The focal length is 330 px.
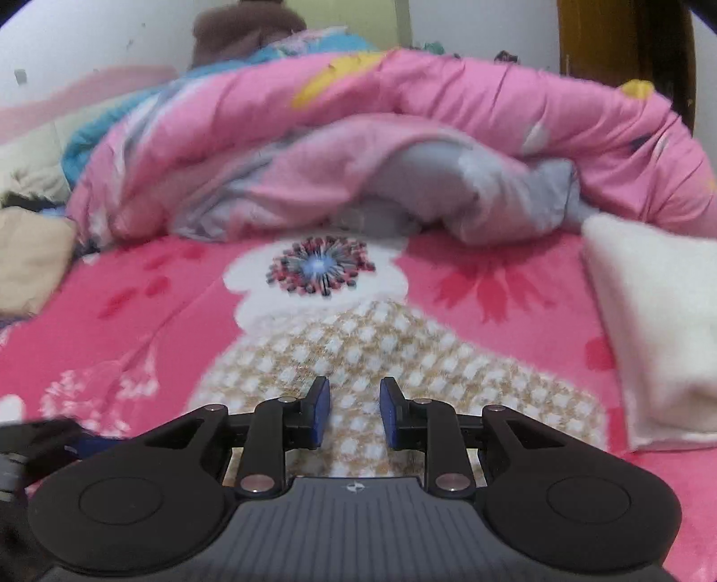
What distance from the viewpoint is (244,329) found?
323mm

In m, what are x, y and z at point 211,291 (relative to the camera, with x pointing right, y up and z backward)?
(-0.177, 0.018, -0.389)

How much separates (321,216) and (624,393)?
0.409 metres

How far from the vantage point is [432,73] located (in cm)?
38.0

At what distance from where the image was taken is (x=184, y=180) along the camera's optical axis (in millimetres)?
466

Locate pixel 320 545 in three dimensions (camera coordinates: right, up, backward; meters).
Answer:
(-0.005, -0.037, -0.042)

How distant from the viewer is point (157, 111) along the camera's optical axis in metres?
0.409

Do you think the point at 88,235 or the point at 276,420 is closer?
the point at 276,420

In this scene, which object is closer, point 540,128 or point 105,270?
point 540,128

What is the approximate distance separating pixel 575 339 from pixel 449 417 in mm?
262

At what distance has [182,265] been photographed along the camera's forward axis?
453 millimetres

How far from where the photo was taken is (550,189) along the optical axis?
376 millimetres

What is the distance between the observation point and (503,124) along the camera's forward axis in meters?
0.373

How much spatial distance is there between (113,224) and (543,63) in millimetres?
2480

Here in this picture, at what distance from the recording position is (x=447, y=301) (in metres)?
0.330

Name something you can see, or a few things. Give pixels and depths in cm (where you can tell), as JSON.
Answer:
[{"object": "rumpled pink quilt", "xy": [358, 148], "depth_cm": 36.6}, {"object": "pink floral bed sheet", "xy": [157, 313], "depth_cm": 36.2}, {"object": "folded white cloth", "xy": [654, 323]}, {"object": "folded tan-and-white checked knit garment", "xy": [395, 358]}]

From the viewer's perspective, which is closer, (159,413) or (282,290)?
(159,413)

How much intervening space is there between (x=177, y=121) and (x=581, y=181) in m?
0.625
